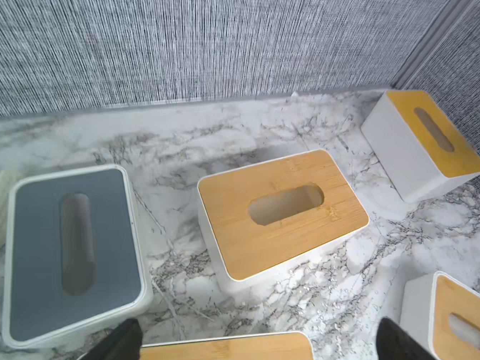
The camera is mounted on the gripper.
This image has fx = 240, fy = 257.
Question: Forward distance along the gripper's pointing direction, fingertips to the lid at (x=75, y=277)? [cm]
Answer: About 12.5 cm along the axis.

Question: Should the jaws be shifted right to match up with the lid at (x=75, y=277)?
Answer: No.

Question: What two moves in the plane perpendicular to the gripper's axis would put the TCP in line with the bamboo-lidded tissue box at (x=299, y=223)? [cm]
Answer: The sideways and vertical offset from the gripper's axis to the bamboo-lidded tissue box at (x=299, y=223) is 5.7 cm right and 7.5 cm down.

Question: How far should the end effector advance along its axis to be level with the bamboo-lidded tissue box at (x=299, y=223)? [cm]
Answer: About 18.5 cm.

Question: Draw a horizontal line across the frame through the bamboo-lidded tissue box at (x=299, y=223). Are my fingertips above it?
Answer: No.

